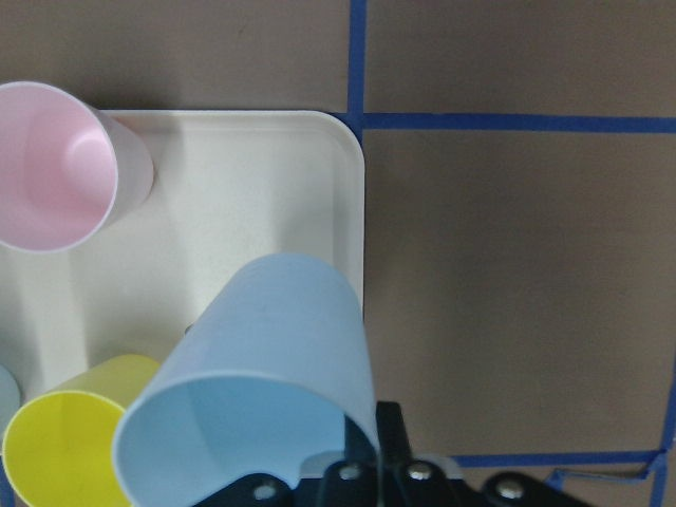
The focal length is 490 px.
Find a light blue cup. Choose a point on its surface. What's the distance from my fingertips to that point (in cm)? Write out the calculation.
Where the fingertips would meet: at (378, 431), depth ≈ 16.0 cm
Light blue cup: at (257, 391), depth ≈ 17.9 cm
Forward = object depth - fingertip depth = 17.9 - 16.0 = 1.9 cm
Right of the fingertips ≈ -4.3 cm
Down from the fingertips ≈ -0.8 cm
Distance = √(forward² + right² + down²) = √(1.9² + (-4.3)² + (-0.8)²) = 4.8 cm
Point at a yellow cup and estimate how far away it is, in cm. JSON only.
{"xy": [57, 443], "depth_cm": 28.3}
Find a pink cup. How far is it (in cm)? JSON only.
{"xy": [76, 169], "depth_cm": 29.6}
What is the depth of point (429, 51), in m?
0.301
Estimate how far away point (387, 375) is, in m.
0.341
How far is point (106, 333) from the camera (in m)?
0.324
